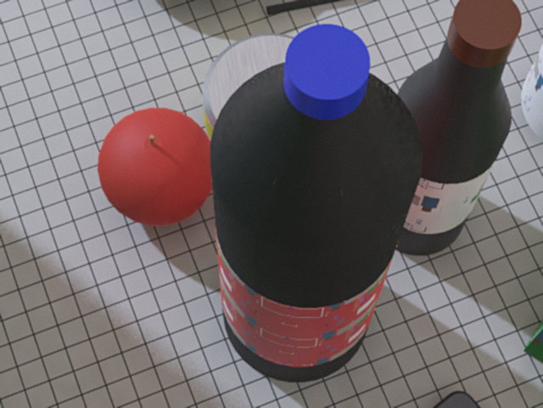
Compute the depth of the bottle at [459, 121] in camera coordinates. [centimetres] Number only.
56
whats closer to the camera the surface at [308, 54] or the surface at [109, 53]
surface at [308, 54]
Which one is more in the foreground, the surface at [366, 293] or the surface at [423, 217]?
surface at [366, 293]
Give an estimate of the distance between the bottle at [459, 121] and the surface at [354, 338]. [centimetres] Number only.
14
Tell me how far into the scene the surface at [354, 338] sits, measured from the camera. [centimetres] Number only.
63
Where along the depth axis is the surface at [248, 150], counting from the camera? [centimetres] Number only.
45
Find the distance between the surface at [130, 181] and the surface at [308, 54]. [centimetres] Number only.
27
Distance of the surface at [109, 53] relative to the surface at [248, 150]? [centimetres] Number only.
33
